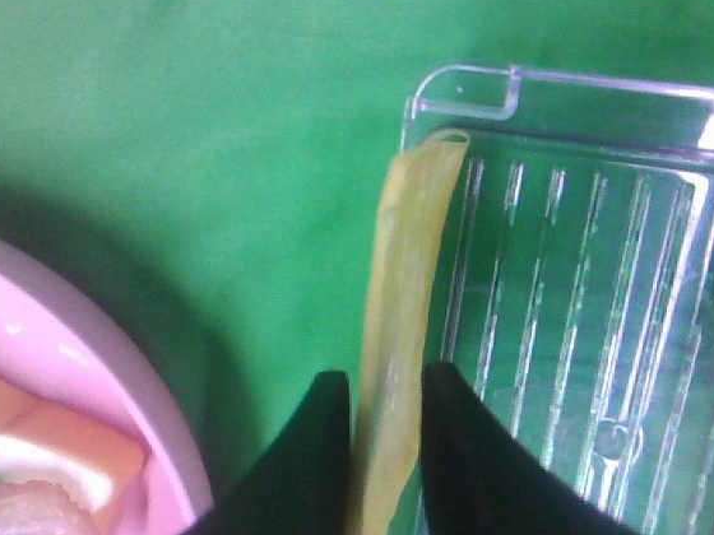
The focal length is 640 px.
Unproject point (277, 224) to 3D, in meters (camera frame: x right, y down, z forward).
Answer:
(-0.023, -0.013, 0.187)

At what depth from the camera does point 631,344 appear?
18.0cm

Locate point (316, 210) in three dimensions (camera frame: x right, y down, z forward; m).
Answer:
(-0.012, -0.016, 0.184)

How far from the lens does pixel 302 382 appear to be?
0.20 meters

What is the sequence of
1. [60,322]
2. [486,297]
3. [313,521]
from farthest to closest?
[486,297] > [60,322] > [313,521]

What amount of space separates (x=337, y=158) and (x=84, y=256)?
84 mm

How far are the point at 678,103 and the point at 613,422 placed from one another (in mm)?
90

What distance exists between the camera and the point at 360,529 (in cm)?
10.7

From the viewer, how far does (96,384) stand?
0.655 ft

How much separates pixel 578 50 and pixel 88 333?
0.478ft

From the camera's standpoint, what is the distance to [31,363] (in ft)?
0.66

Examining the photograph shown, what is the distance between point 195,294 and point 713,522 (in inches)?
6.52

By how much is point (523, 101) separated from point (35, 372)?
0.17 m

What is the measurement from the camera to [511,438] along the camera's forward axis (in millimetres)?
89

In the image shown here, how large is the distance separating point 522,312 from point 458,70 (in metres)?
0.07

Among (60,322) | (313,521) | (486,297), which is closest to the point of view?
(313,521)

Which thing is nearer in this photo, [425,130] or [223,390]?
[425,130]

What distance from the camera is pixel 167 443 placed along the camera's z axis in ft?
0.56

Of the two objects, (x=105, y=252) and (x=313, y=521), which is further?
(x=105, y=252)

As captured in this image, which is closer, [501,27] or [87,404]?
[501,27]

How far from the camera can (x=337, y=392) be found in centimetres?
10.4

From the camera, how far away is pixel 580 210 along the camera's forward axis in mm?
174

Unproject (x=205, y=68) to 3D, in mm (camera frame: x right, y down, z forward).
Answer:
(-42, -56, 179)
